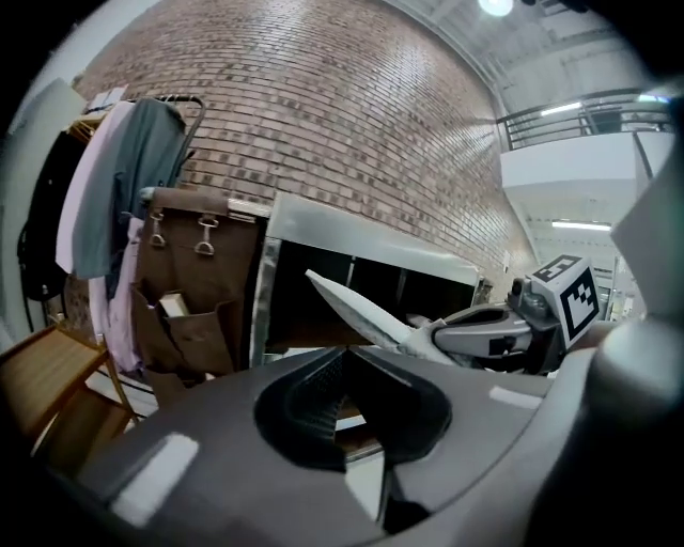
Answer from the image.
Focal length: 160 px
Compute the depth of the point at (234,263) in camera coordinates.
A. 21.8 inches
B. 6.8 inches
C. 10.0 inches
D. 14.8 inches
C
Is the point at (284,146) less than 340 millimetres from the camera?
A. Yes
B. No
B
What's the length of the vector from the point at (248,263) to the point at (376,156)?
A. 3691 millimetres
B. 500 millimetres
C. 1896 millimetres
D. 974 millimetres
D
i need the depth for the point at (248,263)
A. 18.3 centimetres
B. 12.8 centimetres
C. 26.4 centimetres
C
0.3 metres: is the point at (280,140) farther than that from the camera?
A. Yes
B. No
A
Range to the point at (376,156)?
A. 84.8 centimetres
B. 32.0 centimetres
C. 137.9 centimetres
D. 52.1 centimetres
A
